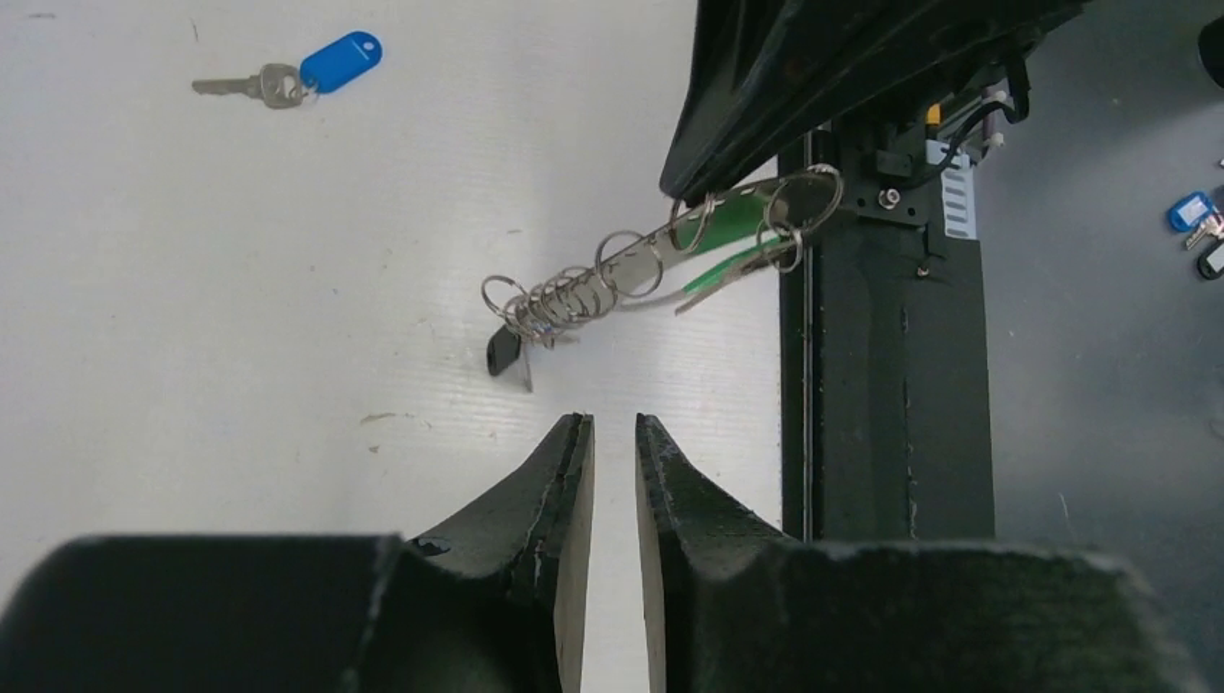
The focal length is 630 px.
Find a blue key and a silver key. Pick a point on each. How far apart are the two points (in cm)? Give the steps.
Blue key: at (338, 64), depth ≈ 34.7 cm
Silver key: at (273, 85), depth ≈ 34.0 cm
Gap in the image plane ≈ 3.6 cm
Depth gap = 34.7 - 34.0 = 0.7 cm
Total distance = √(gap in the image plane² + depth gap²) = √(3.6² + 0.7²) = 3.7 cm
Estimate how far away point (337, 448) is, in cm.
31.9
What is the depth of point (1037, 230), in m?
0.467
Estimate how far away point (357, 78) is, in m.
0.354
